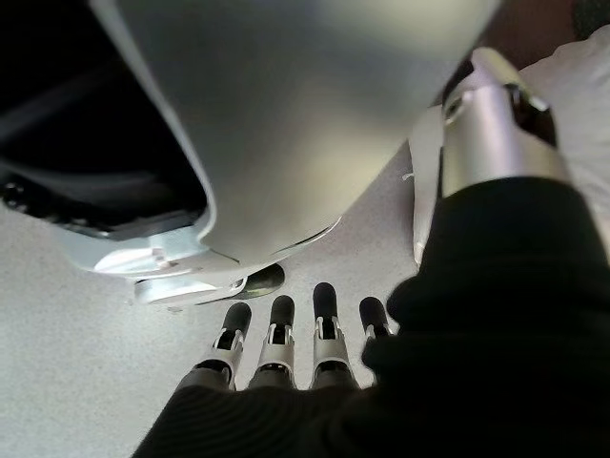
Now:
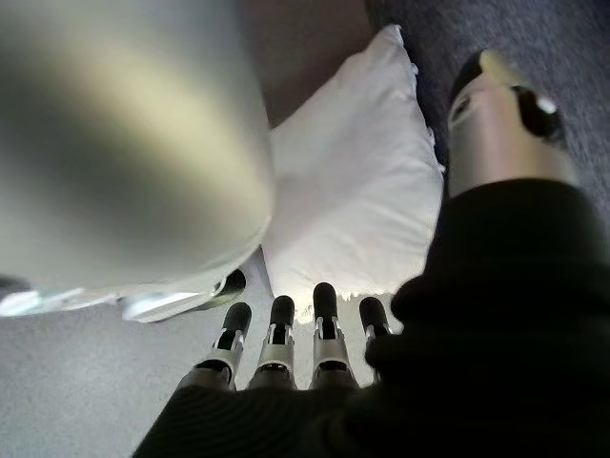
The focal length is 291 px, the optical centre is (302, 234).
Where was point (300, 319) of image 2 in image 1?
hidden
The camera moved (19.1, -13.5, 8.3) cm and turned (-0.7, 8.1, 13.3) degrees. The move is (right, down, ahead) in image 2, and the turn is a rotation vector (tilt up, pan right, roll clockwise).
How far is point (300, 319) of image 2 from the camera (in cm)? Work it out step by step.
Match in image 1: hidden, so can't triangulate
Depth by eye ≈ 53.7 cm
